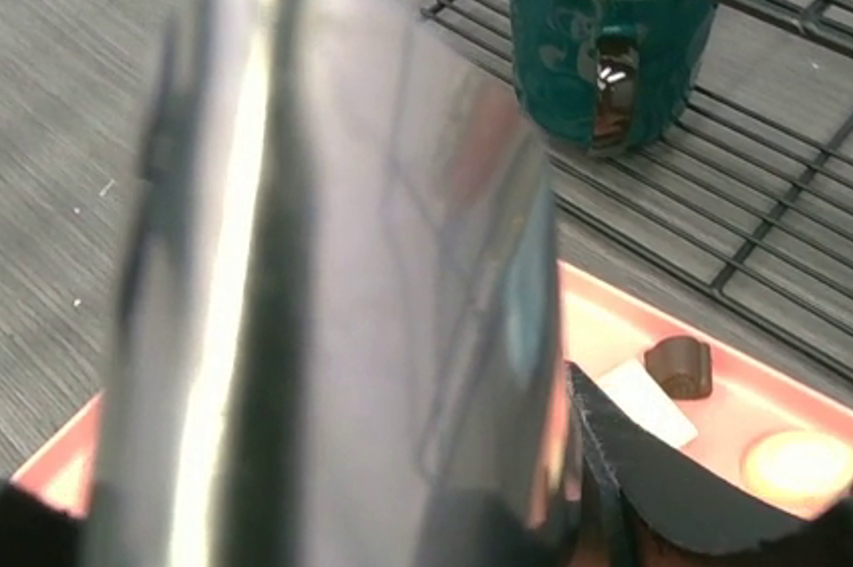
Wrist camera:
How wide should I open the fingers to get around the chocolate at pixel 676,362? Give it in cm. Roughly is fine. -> The estimated width of the chocolate at pixel 676,362 is 2 centimeters.
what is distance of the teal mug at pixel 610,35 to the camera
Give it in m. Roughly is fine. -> From where the picture was taken, the teal mug at pixel 610,35 is about 0.29 meters away.
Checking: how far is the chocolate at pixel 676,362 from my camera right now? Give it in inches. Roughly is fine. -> The z-distance from the camera to the chocolate at pixel 676,362 is 11 inches.
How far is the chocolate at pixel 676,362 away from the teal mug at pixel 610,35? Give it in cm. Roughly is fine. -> The segment joining the chocolate at pixel 676,362 and the teal mug at pixel 610,35 has a length of 12 centimeters.
